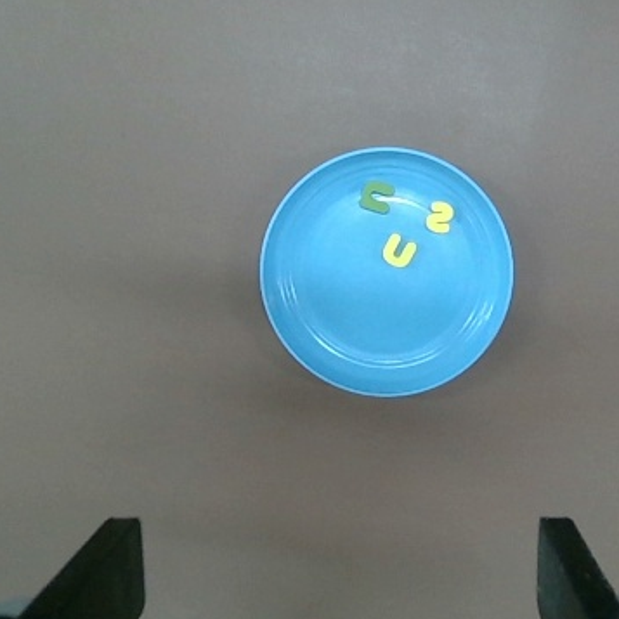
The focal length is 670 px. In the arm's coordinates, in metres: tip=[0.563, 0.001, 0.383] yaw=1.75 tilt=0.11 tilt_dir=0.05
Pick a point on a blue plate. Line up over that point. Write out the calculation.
Blue plate: at (385, 257)
Going straight down, the gripper lands at: (378, 261)
Gap right in the image ≈ 0.006 m
Gap up in the image ≈ 0.004 m
Image right, in the arm's axes = (cos(yaw), sin(yaw)) = (cos(1.75), sin(1.75)) = (-0.178, 0.984)
Image up, in the arm's axes = (-sin(yaw), cos(yaw)) = (-0.984, -0.178)
Move = gap right · image right + gap up · image up = 0.006 · (-0.178, 0.984) + 0.004 · (-0.984, -0.178) = (-0.005, 0.005) m
New position = tip + move = (0.563, 0.001) + (-0.005, 0.005) = (0.558, 0.006) m
Length of the move = √((-0.005)² + 0.005²) = 0.007 m
Lined up before moving (within 0.02 m)? 0.007 < 0.02, so yes
